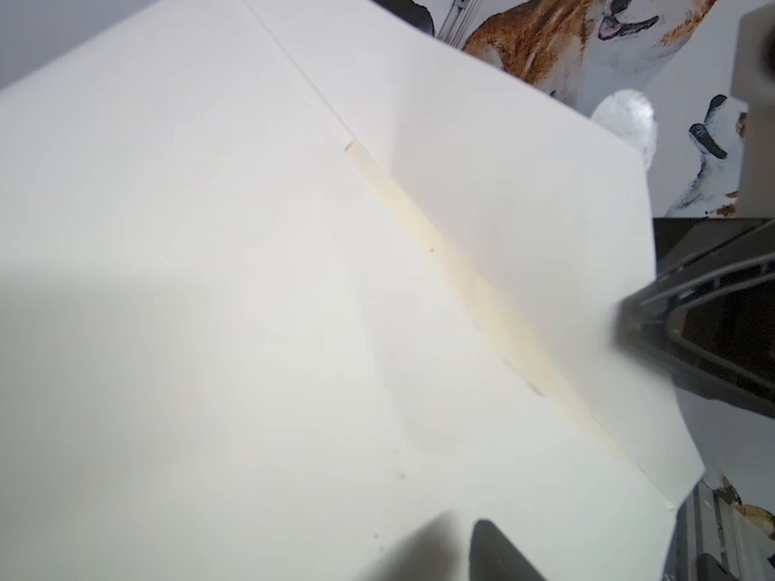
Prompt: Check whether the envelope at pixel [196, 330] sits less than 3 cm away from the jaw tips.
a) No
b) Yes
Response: a

